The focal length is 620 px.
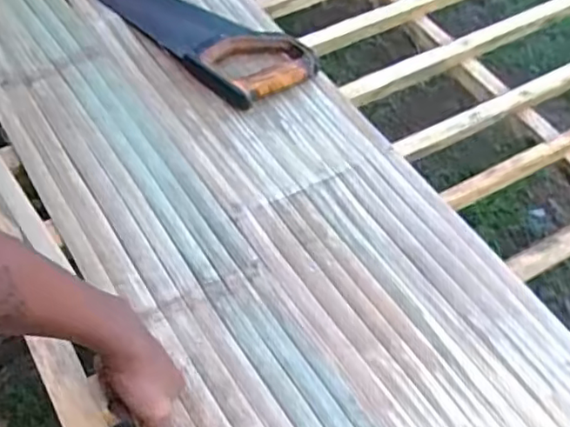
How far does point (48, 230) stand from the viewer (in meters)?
0.67

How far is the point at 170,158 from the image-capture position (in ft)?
2.40

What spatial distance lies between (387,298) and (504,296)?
11.9 centimetres

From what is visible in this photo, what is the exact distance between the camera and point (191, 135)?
2.499 ft

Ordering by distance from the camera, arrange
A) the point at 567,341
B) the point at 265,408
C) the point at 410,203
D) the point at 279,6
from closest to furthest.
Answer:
the point at 265,408 < the point at 567,341 < the point at 410,203 < the point at 279,6

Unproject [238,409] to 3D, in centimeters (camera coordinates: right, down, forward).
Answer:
(-4.6, 18.4, 58.4)

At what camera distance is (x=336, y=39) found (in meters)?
1.61

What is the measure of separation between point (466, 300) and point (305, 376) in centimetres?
19.1

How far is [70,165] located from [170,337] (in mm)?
261

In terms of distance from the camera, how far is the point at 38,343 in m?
0.59

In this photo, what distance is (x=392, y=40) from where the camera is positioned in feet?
6.63

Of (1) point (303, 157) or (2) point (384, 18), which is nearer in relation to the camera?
(1) point (303, 157)

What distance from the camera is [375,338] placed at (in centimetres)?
64.5

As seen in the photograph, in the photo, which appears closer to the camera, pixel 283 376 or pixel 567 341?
pixel 283 376

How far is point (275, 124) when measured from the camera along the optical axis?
2.589 feet

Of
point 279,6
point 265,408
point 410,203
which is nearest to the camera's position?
point 265,408

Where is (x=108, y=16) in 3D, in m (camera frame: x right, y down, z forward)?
(-0.257, -0.286, 0.865)

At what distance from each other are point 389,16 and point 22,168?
1229 mm

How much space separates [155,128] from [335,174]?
0.23 metres

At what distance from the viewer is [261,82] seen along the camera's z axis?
797 millimetres

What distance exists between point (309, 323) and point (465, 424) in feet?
0.56

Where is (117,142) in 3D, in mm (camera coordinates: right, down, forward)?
(-206, -88, 738)

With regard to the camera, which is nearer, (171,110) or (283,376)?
(283,376)
